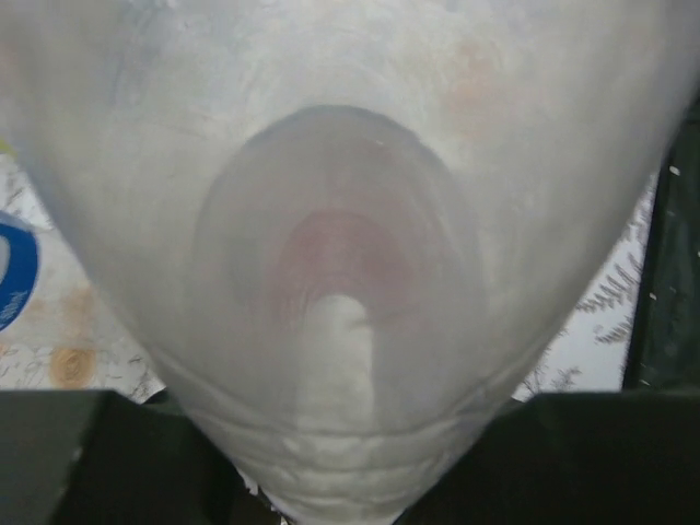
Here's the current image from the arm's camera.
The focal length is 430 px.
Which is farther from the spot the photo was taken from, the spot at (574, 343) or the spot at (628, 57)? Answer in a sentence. Between the spot at (574, 343) and the spot at (628, 57), the one lying at greater depth is the spot at (628, 57).
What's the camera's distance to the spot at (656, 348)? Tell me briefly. The spot at (656, 348) is at a depth of 22.7 cm.
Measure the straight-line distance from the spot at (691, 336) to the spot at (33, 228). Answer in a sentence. Measured point to point, the spot at (691, 336) and the spot at (33, 228) are 34.6 cm apart.
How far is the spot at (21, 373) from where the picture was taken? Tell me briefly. The depth of the spot at (21, 373) is 30.7 cm.
